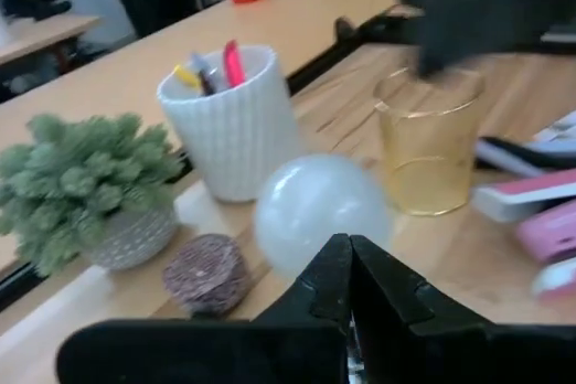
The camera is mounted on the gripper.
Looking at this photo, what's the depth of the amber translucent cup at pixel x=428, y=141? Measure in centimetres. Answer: 27.0
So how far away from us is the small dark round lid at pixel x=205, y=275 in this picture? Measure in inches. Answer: 10.3
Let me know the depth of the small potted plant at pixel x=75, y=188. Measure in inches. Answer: 9.7
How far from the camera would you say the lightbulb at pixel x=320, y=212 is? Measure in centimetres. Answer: 14.4
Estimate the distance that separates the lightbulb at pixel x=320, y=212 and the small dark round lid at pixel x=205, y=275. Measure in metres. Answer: 0.151
